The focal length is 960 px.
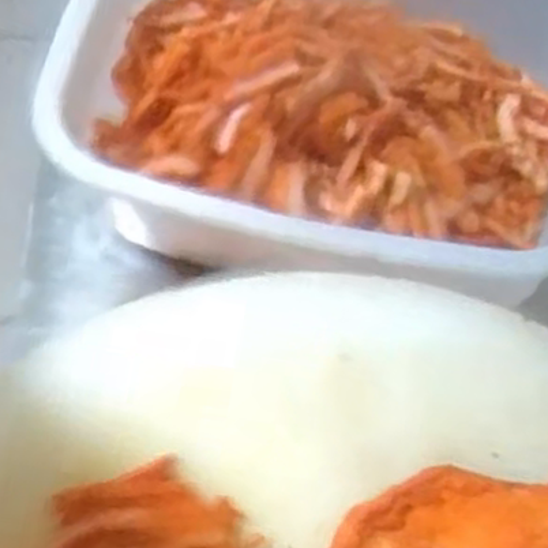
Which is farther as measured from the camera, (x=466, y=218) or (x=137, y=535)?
(x=466, y=218)

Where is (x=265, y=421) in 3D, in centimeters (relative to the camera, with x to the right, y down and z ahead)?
(-0.4, 6.7, 42.9)

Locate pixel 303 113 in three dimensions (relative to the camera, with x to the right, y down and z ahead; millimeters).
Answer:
(17, -90, 557)

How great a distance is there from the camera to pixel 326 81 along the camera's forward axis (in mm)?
570

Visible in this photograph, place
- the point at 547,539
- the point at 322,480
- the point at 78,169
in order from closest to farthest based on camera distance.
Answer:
the point at 547,539
the point at 322,480
the point at 78,169

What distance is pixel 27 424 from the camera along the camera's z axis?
1.382 ft

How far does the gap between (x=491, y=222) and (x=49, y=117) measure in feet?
0.873

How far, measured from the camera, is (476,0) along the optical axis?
2.157 ft

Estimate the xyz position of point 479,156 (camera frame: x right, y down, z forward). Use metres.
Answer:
(0.125, -0.071, 0.590)

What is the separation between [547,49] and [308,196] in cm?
20.9

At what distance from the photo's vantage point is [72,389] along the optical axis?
0.430 m

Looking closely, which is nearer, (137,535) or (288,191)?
(137,535)

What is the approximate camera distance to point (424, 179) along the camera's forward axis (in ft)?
1.908

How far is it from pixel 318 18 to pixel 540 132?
0.163 m

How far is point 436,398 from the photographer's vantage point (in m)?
0.436

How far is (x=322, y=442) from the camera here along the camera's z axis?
42.6 cm

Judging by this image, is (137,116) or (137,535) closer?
(137,535)

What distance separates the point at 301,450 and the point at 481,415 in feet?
0.277

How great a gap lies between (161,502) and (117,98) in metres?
0.326

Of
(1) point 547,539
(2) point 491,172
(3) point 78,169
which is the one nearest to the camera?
(1) point 547,539

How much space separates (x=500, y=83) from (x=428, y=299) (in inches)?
9.89

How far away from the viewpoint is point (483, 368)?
1.458ft

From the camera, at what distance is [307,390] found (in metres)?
0.437
